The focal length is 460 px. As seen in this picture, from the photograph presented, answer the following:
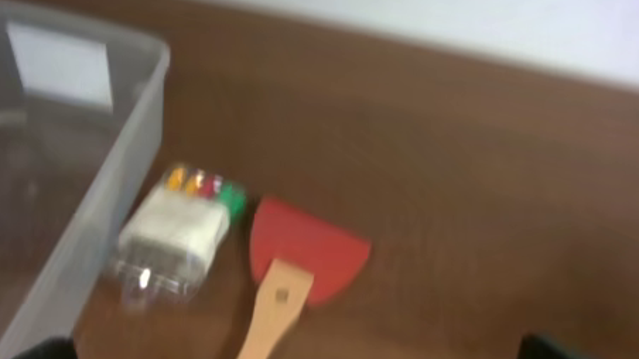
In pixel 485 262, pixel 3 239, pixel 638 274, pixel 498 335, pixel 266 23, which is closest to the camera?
pixel 3 239

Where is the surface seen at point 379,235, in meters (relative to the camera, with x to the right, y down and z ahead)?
(0.052, 0.049, 0.402)

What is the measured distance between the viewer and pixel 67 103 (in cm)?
41.1

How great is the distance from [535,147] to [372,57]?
0.216 m

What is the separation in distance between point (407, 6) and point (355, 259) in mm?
378

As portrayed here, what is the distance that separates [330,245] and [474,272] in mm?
131

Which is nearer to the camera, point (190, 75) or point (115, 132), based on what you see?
point (115, 132)

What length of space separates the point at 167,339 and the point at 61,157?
0.191 metres

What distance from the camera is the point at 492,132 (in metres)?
0.528

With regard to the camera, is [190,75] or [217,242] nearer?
[217,242]

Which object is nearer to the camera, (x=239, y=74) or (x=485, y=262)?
(x=485, y=262)

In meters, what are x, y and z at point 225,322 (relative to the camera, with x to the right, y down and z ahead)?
(-0.068, 0.103, 0.324)

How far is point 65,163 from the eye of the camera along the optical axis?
0.383 metres

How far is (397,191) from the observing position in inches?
17.28

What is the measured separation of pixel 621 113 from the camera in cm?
60.4

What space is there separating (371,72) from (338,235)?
25.0cm

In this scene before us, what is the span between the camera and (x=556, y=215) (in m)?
0.463

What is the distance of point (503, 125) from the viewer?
540mm

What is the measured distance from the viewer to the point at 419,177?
457mm

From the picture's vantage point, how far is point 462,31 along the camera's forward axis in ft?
2.040

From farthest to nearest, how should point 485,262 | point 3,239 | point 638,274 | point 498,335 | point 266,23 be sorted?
point 266,23
point 638,274
point 485,262
point 498,335
point 3,239

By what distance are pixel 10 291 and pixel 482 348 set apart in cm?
34.8

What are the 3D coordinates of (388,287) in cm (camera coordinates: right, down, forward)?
(5.5, 8.8, 37.1)
